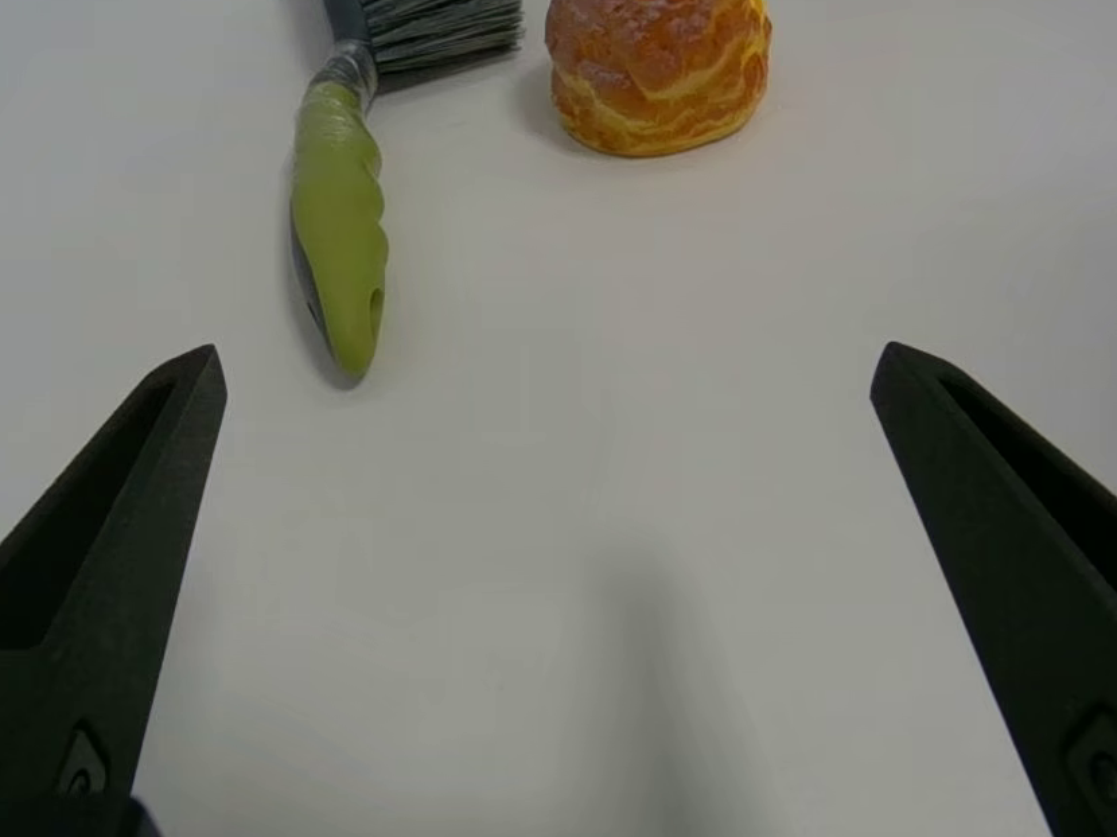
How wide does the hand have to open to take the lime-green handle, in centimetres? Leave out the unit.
2.4
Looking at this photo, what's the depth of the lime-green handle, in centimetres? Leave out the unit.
25.5
